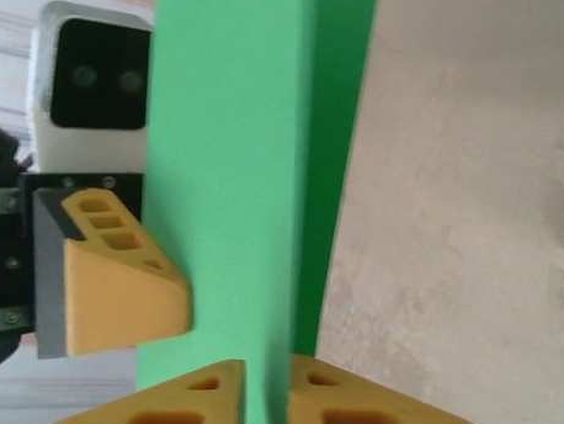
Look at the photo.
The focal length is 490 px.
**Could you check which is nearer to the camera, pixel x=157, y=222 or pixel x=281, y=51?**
pixel x=281, y=51

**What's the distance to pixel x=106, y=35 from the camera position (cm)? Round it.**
approximately 17 cm

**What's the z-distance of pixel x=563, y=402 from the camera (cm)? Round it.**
approximately 25 cm

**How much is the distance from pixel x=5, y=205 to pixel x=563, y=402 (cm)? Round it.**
approximately 27 cm

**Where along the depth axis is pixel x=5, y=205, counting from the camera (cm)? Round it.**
approximately 18 cm

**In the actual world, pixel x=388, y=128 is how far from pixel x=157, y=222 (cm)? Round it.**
approximately 29 cm

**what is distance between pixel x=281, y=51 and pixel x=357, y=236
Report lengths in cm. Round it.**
approximately 34 cm

